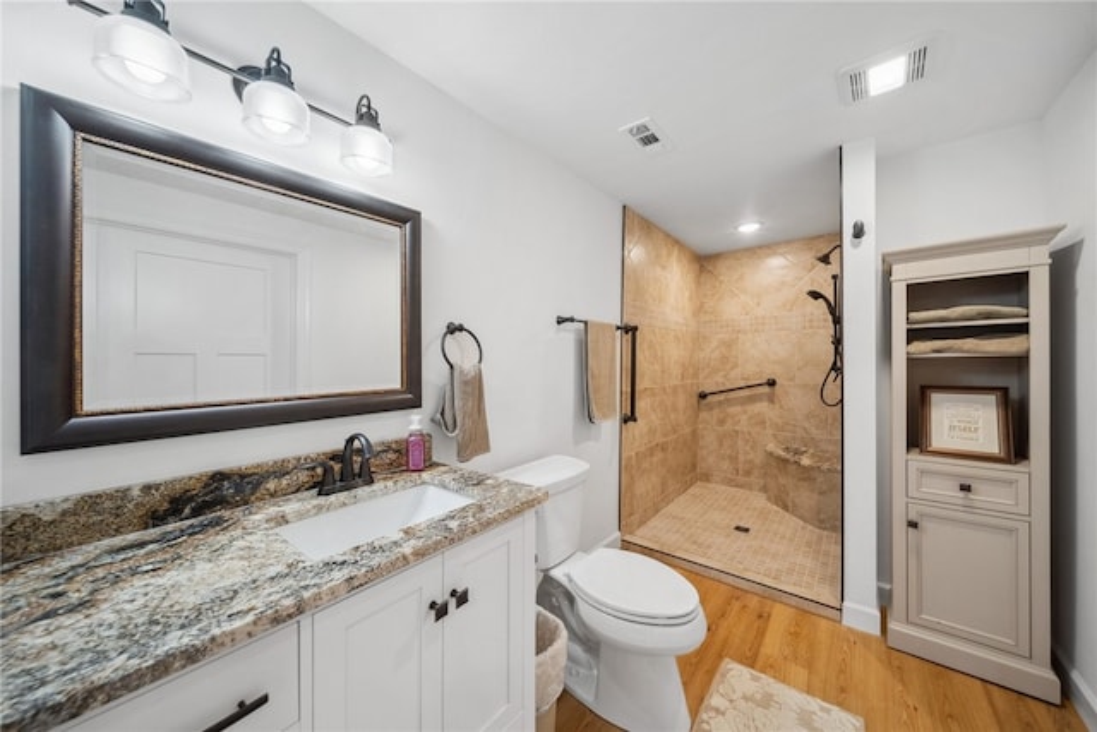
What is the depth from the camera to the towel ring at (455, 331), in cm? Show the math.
Edge pixels: (452, 321), (452, 369)
True size across the view ≈ 19.0 cm
Size in the image = 369 - 321 = 48 px
Focal length ≈ 410 px
Distance from the camera = focal length · true size / size in the image = 410 · 19.0 / 48 = 162.3 cm
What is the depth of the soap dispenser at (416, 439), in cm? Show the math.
Edge pixels: (416, 414), (416, 471)
True size across the view ≈ 19.7 cm
Size in the image = 471 - 414 = 57 px
Distance from the camera = focal length · true size / size in the image = 410 · 19.7 / 57 = 141.7 cm
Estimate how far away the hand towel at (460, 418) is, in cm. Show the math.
Edge pixels: (457, 366), (468, 462)
True size across the view ≈ 37.1 cm
Size in the image = √((468 - 457)² + (462 - 366)²) = 97 px
Distance from the camera = focal length · true size / size in the image = 410 · 37.1 / 97 = 156.8 cm
